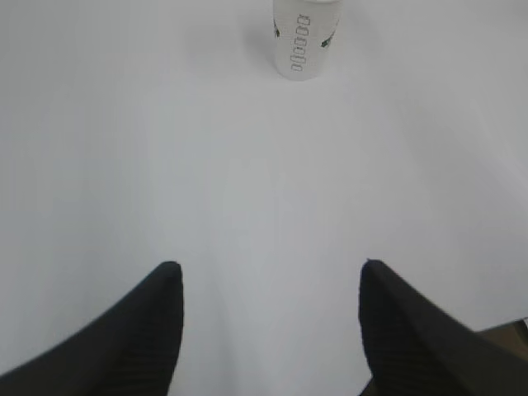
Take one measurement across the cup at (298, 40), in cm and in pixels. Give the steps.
True span ≈ 6.0 cm
Endpoints: (275, 40), (332, 40)
Span in the image = 332 − 275 = 57 px
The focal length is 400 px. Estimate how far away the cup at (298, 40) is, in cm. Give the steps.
Distance = focal length × true span ÷ span in the image = 400 × 6.0 ÷ 57 = 42.1 cm
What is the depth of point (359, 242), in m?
0.37
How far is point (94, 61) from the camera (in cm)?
48.1
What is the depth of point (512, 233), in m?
0.38
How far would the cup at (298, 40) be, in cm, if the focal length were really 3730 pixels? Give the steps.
Distance = focal length × true span ÷ span in the image = 3730 × 6.0 ÷ 57 = 392.6 cm
